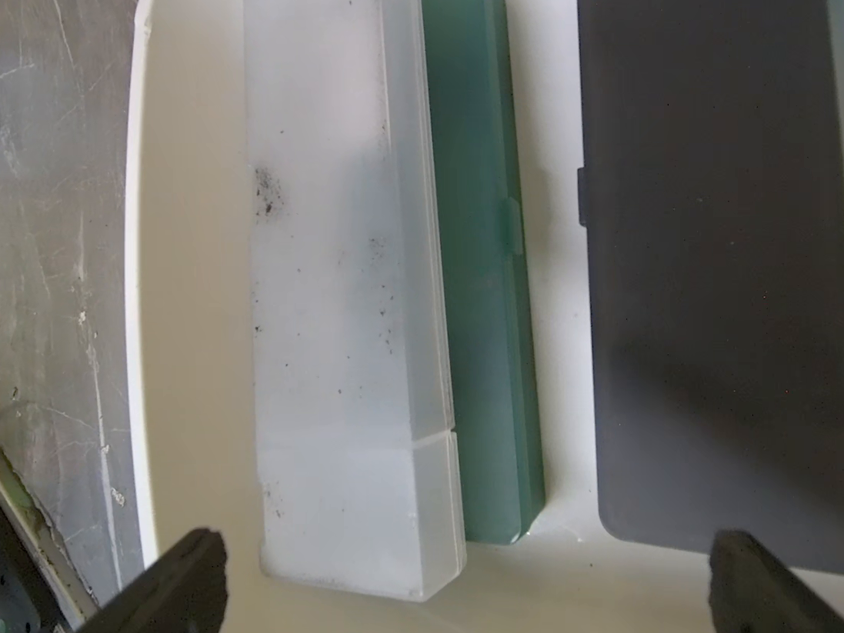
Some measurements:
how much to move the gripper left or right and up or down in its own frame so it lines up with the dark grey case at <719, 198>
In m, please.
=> Right 0.074 metres, up 0.036 metres.
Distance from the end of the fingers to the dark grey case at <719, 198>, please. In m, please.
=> 0.115 metres.
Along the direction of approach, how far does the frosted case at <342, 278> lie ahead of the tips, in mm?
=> 94 millimetres.
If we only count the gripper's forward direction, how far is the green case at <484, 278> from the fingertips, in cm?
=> 9.9 centimetres.
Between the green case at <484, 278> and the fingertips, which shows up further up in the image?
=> The green case at <484, 278>.
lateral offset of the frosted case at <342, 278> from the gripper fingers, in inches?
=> Left 1.6 inches.
